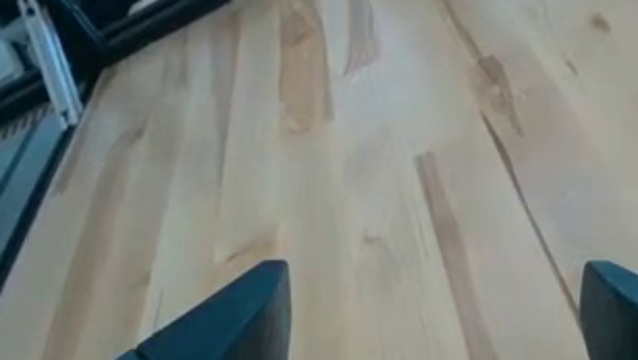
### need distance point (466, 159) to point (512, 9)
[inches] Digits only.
5.6

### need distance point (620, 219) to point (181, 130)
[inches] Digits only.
14.9

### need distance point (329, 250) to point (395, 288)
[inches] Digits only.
2.2

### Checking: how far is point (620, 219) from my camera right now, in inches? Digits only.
10.6

